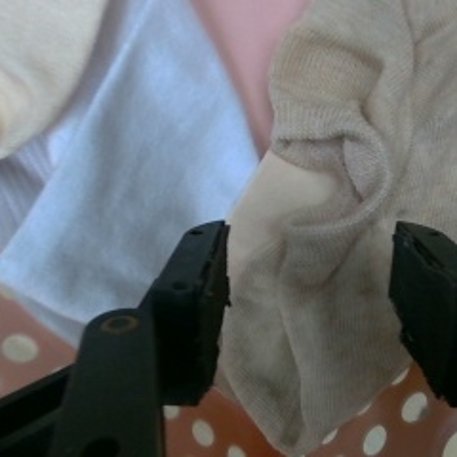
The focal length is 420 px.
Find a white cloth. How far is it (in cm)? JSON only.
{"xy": [143, 158], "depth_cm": 11.2}
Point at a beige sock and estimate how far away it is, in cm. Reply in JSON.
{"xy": [444, 98], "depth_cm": 11.3}
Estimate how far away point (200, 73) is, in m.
0.115
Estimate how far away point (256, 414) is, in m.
0.129
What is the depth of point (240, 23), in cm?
12.2
